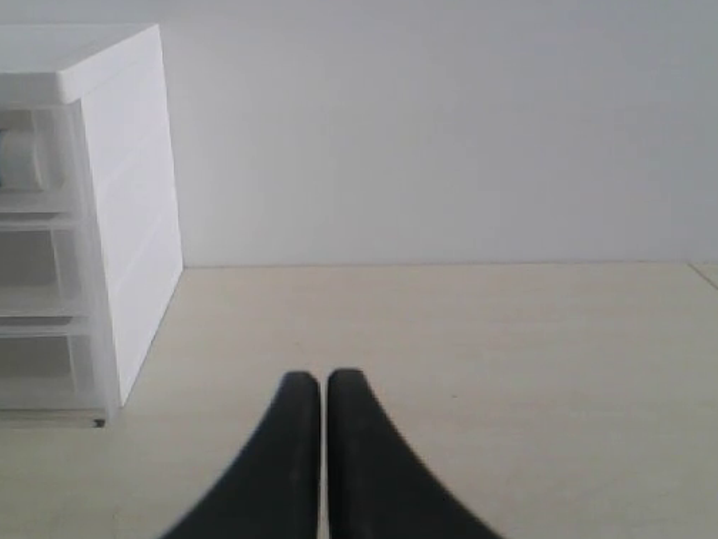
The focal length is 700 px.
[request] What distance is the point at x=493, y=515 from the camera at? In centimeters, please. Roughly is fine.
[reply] About 41 centimeters.
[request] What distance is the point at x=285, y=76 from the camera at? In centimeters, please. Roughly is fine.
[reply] About 63 centimeters.
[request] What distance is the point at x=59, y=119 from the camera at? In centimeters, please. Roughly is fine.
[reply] About 40 centimeters.
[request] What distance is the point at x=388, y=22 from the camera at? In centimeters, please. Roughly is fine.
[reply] About 61 centimeters.
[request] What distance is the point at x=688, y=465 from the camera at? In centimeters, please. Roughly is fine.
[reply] About 45 centimeters.
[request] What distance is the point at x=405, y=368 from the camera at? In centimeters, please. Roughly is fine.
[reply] About 55 centimeters.
